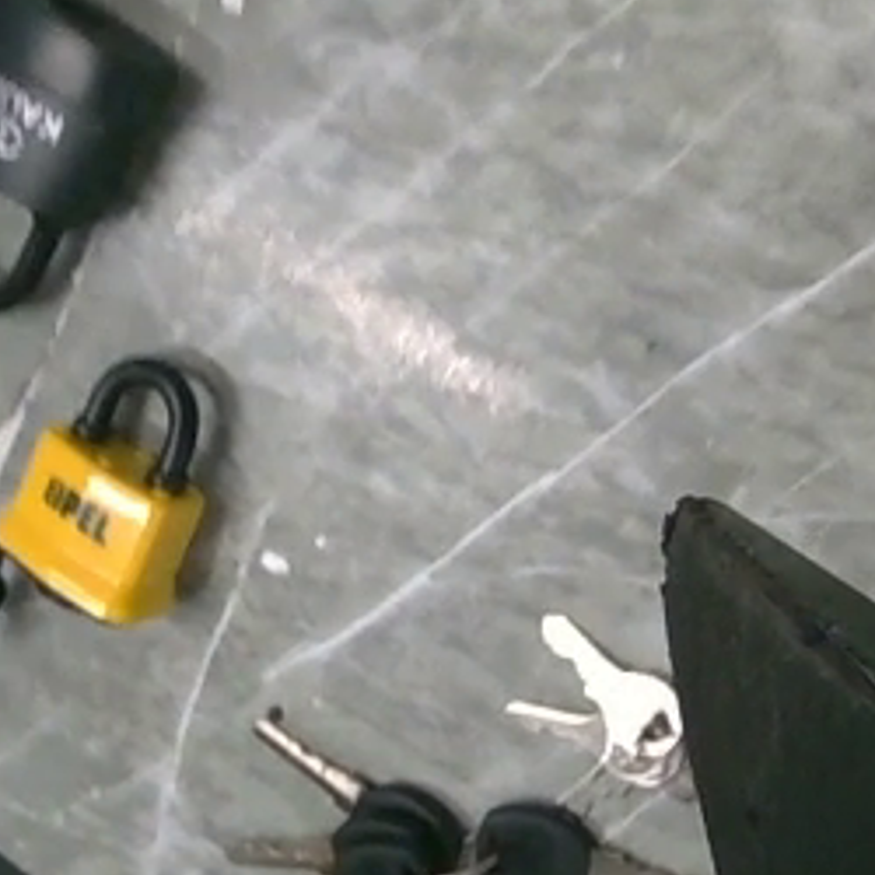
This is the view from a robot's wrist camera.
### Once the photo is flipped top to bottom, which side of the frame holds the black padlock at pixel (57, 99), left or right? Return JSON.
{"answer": "left"}

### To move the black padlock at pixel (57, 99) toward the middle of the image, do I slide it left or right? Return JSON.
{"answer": "right"}

